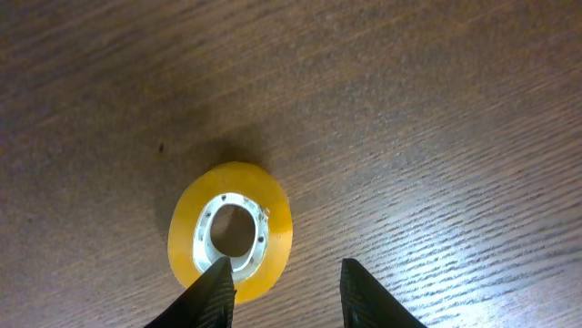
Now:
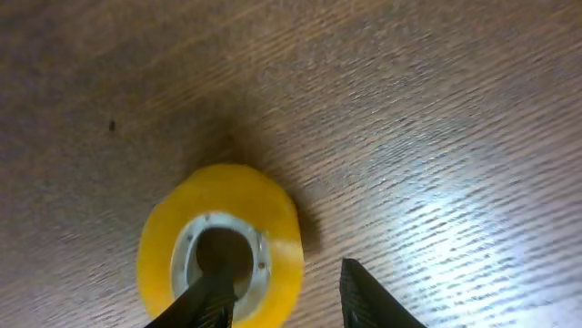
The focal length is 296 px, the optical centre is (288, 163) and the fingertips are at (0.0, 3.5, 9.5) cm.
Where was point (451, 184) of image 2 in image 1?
[407, 202]
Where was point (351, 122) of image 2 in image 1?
[334, 153]
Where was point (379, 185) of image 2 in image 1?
[354, 200]
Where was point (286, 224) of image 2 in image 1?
[283, 209]
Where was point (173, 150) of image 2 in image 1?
[204, 168]
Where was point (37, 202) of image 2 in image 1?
[98, 202]
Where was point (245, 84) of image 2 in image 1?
[260, 123]
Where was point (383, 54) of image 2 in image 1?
[357, 107]
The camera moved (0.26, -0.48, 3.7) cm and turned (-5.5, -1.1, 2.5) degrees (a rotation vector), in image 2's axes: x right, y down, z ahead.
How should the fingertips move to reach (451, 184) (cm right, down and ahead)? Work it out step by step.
Same point in image 1: (407, 202)
Lens distortion: small
With the camera's turn undone = (407, 202) rotated by (5.5, 1.1, -2.5) degrees = (414, 168)
Shift in x = 414 - 451 = -37 px
Pixels from centre = 414 - 288 = 126 px
Depth = (focal length * move right - pixels from centre * move ahead) / shift = (296 * 0.26 - 126 * 3.7) / (-37) = (76.96 - 466.2) / (-37) = -389.24 / (-37) = 10.5 cm
Right of the camera = (x - centre x) * depth / focal length = (451 - 288) * 10.5 / 296 = 5.8 cm
Down from the camera = (y - centre y) * depth / focal length = (184 - 163) * 10.5 / 296 = 0.7 cm
Offset = (right, down, depth) - fingertips = (5.8, 0.7, 10.5) - (0.0, 3.5, 9.5) = (5.8, -2.8, 1.0) cm
Would closing now pinch that exact spot? no
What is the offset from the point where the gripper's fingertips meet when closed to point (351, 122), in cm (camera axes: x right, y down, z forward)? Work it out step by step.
Same point in image 1: (334, 153)
Lens distortion: small
With the camera's turn undone = (334, 153) rotated by (5.5, 1.1, -2.5) degrees = (339, 122)
Shift in x = 339 - 351 = -12 px
Pixels from centre = 339 - 288 = 51 px
Depth = (focal length * move right - pixels from centre * move ahead) / shift = (296 * 0.26 - 51 * 3.7) / (-12) = (76.96 - 188.7) / (-12) = -111.74 / (-12) = 9.3 cm
Right of the camera = (x - centre x) * depth / focal length = (351 - 288) * 9.3 / 296 = 2.0 cm
Down from the camera = (y - centre y) * depth / focal length = (122 - 163) * 9.3 / 296 = -1.3 cm
Offset = (right, down, depth) - fingertips = (2.0, -1.3, 9.3) - (0.0, 3.5, 9.5) = (2.0, -4.8, -0.2) cm
Would closing now pinch that exact spot? no
